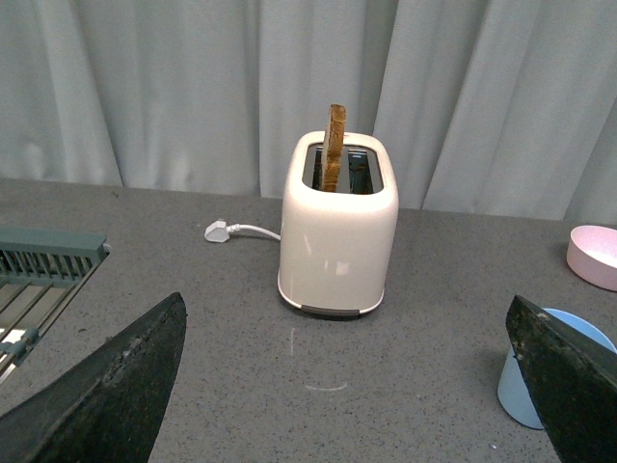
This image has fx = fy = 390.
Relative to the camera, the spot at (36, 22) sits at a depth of 59.7 cm.
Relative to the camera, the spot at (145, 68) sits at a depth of 62.8 cm.
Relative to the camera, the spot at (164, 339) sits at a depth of 8.5 cm.
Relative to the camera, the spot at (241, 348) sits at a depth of 43.3 cm.
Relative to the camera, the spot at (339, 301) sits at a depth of 45.6 cm.
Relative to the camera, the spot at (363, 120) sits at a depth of 65.3 cm.
